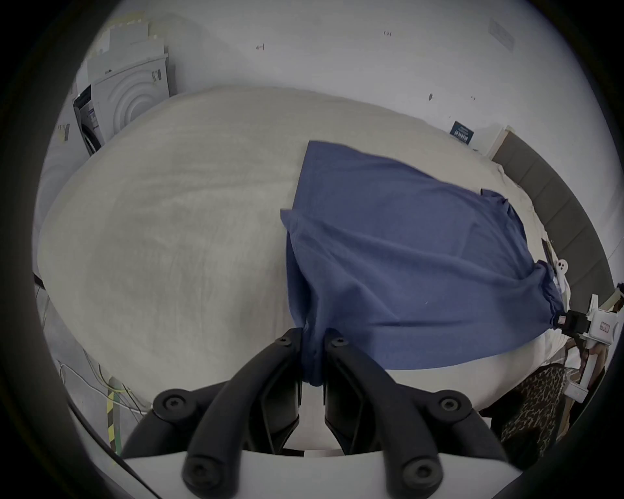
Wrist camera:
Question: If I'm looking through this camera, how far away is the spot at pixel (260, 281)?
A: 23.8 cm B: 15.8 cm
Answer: B

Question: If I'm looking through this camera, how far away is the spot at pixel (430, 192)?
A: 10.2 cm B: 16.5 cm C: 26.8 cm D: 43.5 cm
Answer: C

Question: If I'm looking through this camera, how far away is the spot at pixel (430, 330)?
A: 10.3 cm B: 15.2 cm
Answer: B

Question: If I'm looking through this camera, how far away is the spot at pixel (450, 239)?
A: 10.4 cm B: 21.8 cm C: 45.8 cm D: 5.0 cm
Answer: B

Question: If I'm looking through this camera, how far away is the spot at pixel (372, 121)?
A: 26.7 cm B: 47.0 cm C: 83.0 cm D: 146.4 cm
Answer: B

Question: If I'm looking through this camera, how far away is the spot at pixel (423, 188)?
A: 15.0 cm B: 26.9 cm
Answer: B

